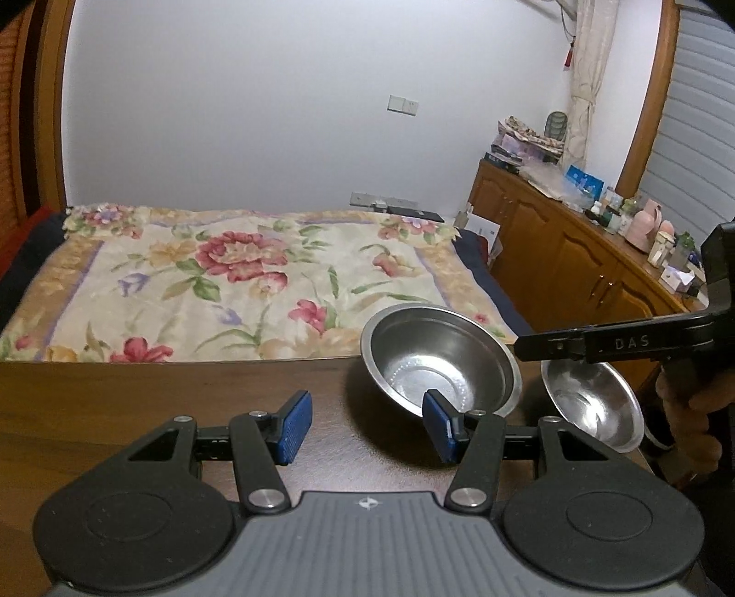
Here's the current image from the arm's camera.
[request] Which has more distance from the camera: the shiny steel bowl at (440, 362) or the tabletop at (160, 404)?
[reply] the shiny steel bowl
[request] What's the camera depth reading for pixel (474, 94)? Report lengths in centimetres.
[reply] around 162 cm
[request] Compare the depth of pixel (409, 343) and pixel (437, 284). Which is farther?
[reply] pixel (437, 284)
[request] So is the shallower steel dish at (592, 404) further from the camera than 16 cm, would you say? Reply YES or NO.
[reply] YES
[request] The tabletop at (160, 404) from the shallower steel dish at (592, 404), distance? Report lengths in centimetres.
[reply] around 39 cm
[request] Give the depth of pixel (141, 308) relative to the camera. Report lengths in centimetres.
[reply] around 63 cm
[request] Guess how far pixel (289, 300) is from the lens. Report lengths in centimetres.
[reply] around 76 cm
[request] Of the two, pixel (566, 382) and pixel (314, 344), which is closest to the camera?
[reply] pixel (566, 382)
